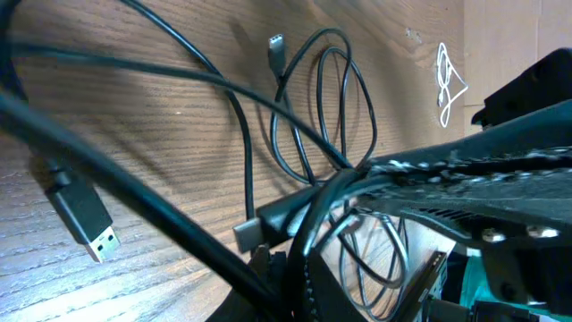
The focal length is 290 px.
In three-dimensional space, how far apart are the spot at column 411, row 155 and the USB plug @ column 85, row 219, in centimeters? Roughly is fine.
roughly 13 cm
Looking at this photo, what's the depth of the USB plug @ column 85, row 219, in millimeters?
I'd estimate 122 mm.
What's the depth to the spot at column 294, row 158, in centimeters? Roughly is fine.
24 cm from the camera.
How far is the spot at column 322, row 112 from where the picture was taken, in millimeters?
About 264 mm from the camera.
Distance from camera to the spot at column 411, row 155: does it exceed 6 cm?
Yes.
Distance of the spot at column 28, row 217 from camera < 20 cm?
Yes.
